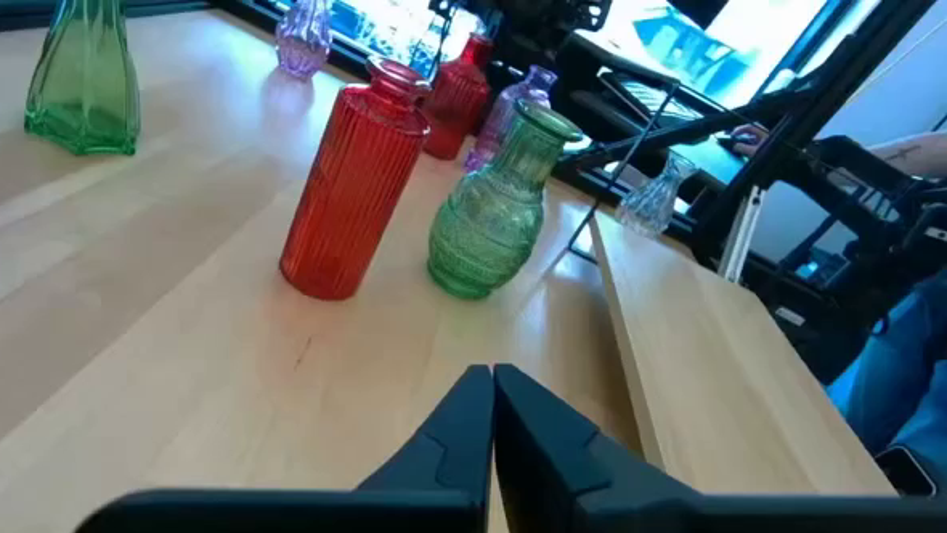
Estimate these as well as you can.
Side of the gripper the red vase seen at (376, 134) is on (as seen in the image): left
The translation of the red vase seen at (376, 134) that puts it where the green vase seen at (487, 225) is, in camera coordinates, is 6.3 cm to the right, 3.4 cm down and 8.7 cm forward.
